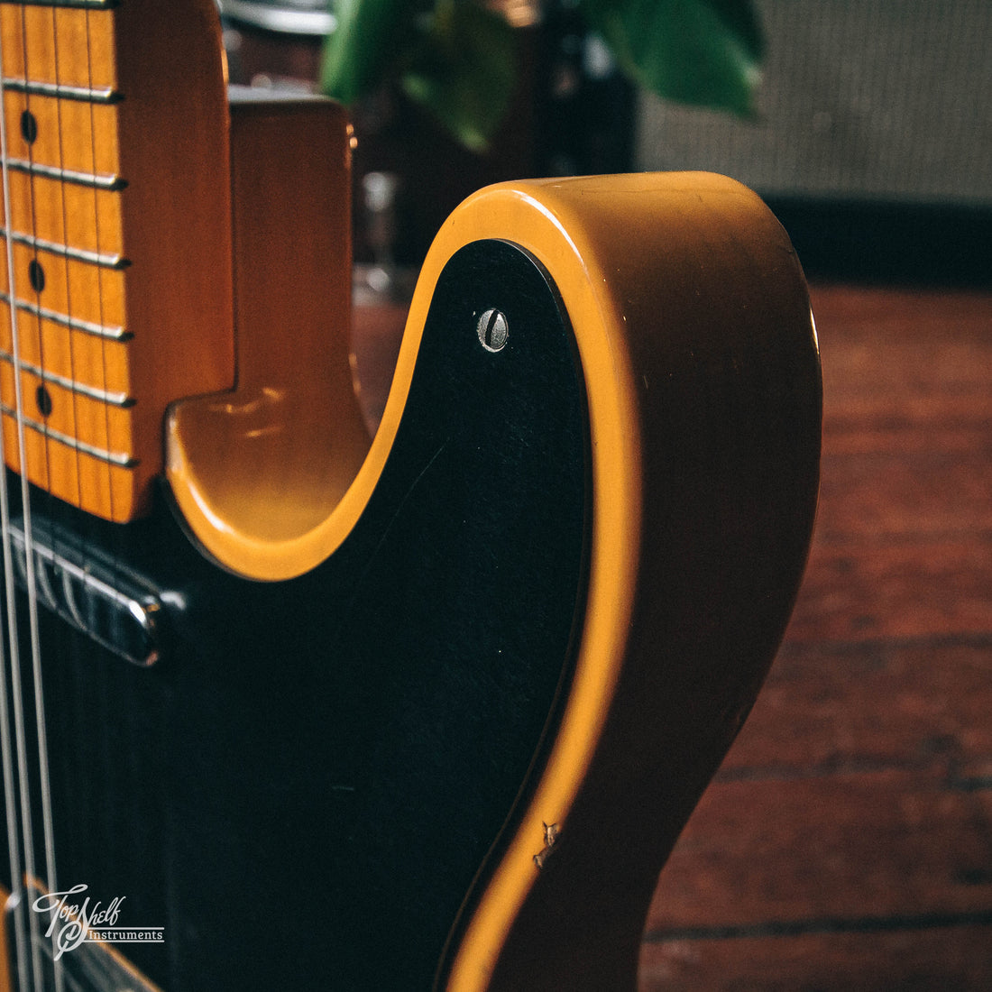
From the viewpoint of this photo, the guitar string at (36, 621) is 332 mm away.
